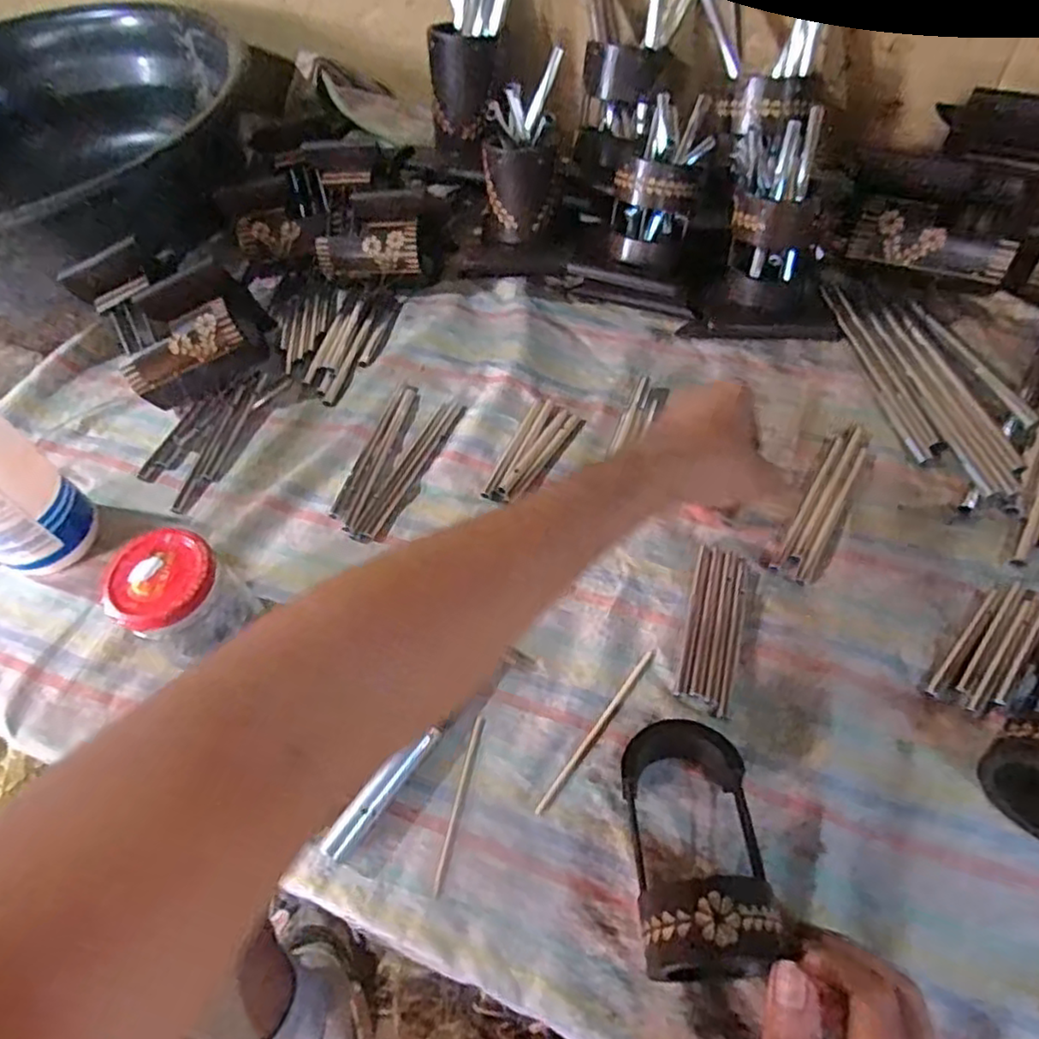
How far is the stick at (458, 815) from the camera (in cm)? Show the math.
Edge pixels: (481, 714), (435, 897)
Actual span ≈ 11.5 cm
Span in pixels = √((481 - 435)² + (897 - 714)²) = 189 px
Focal length ≈ 670 px
Depth = focal length · actual span / span in pixels = 670 · 11.5 / 189 = 40.8 cm
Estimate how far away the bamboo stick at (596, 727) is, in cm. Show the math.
Edge pixels: (654, 650), (536, 816)
Actual span ≈ 12.9 cm
Span in pixels = √((654 - 536)² + (816 - 650)²) = 204 px
Depth = focal length · actual span / span in pixels = 670 · 12.9 / 204 = 42.4 cm
